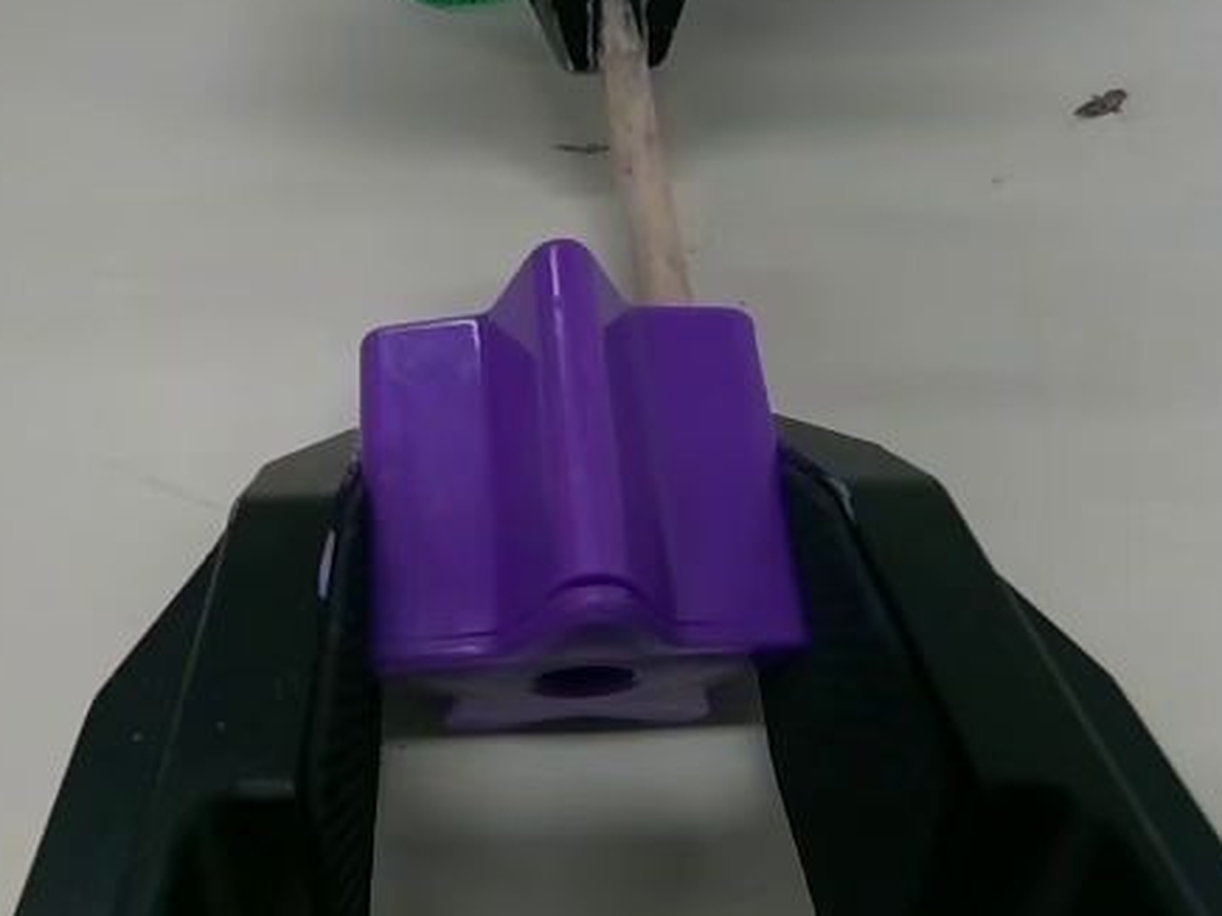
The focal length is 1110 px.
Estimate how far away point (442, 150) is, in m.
0.120
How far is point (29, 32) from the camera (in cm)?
12.9
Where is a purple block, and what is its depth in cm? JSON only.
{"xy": [580, 540], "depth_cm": 6.8}
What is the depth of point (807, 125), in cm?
11.7
